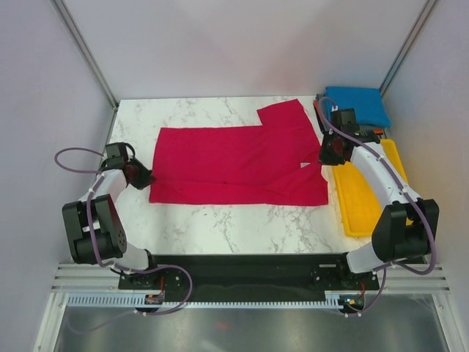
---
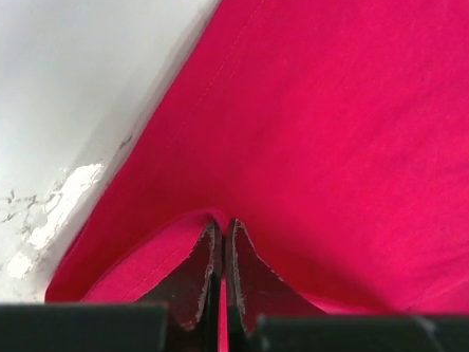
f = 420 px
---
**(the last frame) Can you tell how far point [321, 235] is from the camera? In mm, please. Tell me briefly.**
The scene depth at point [321, 235] is 242 millimetres.

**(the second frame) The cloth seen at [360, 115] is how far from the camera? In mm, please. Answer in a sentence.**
The distance between the lens and the cloth seen at [360, 115] is 216 millimetres.

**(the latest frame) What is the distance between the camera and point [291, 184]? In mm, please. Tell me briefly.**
The camera is separated from point [291, 184] by 214 millimetres.

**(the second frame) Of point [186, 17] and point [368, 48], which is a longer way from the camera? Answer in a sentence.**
Of point [186, 17] and point [368, 48], the one sitting further away is point [368, 48].

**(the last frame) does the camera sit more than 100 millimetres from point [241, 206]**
Yes

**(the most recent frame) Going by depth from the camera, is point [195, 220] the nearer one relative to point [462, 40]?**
Yes

